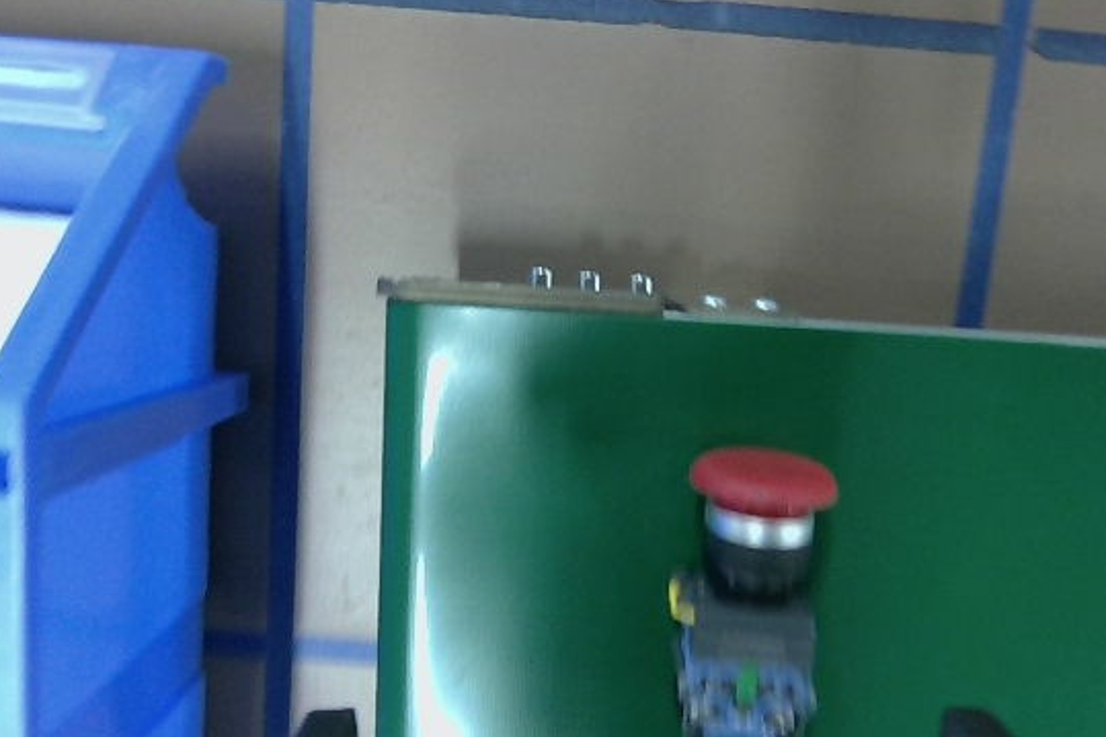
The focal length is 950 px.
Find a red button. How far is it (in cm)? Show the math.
Position in the image: (764, 483)
Opposite edges: (690, 482), (836, 482)
Size in pixels = 836 − 690 = 146 px
Actual size ≈ 4.1 cm
Depth = focal length × actual size / size in pixels = 950 × 4.1 / 146 = 26.7 cm
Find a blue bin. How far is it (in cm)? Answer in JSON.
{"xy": [101, 397], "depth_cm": 25.0}
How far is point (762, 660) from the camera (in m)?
0.27
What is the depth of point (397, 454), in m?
0.28
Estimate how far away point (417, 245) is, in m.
0.34
